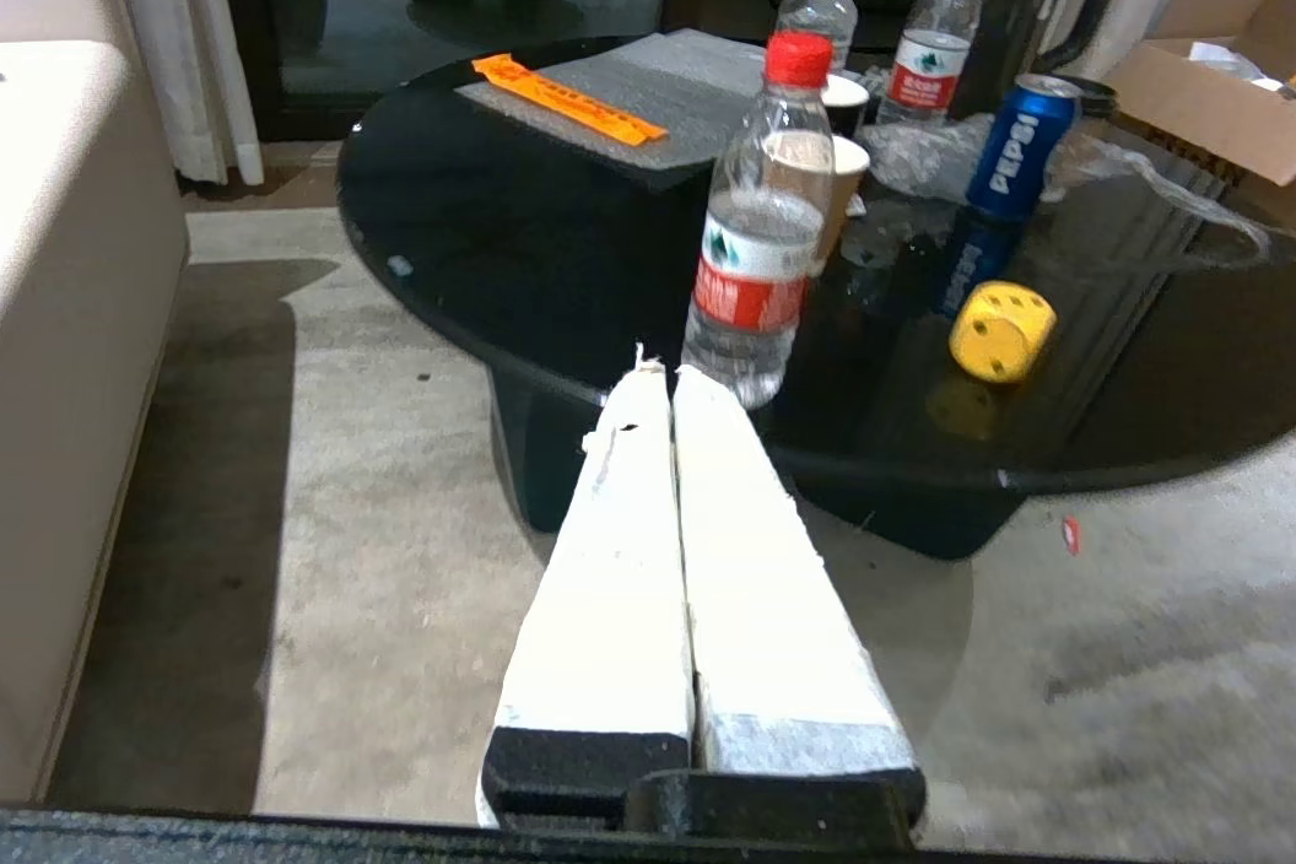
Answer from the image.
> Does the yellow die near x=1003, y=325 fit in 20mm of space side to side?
no
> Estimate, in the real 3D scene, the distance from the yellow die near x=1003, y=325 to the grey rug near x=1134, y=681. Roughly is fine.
around 602mm
